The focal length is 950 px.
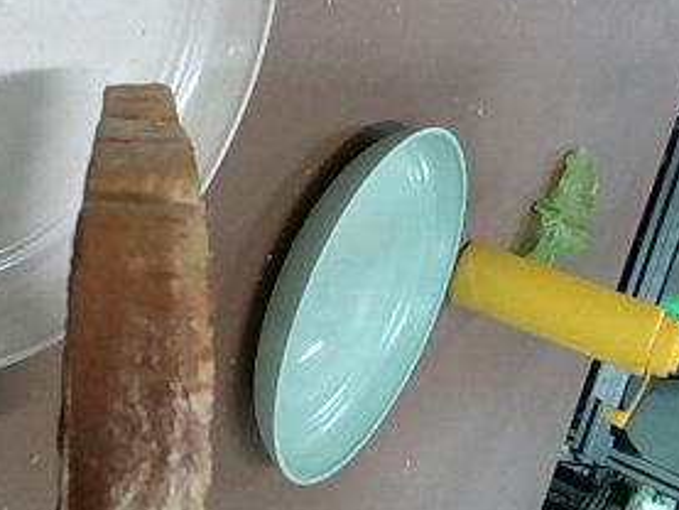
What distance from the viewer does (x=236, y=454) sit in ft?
1.619

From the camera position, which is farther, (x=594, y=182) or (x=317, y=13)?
(x=594, y=182)

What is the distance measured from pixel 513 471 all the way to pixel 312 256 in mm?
853

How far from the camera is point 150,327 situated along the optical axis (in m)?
0.115

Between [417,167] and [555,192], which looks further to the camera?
[555,192]

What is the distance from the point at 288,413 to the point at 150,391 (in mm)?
400

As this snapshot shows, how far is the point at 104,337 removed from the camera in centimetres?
11.4

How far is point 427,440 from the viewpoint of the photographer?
0.809 meters

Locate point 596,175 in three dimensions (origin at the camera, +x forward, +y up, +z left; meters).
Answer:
(1.039, 0.086, -0.264)

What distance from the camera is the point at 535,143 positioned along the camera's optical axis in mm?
787

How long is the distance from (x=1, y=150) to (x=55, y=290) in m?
0.050

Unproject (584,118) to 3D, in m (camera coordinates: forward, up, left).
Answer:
(0.913, 0.128, -0.223)

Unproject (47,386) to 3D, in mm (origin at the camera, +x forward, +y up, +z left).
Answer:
(332, -47, 103)

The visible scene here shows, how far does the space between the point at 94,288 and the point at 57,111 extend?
6.78 inches

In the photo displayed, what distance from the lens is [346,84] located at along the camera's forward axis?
1.490 ft

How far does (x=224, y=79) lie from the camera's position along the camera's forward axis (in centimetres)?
31.9

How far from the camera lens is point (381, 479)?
0.735m

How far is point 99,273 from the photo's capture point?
117mm

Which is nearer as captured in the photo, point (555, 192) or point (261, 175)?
point (261, 175)

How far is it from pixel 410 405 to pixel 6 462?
440 millimetres

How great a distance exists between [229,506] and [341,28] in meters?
0.255

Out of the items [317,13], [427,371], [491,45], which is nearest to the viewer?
[317,13]

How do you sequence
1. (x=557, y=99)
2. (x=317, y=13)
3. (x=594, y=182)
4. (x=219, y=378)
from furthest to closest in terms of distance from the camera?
1. (x=594, y=182)
2. (x=557, y=99)
3. (x=219, y=378)
4. (x=317, y=13)
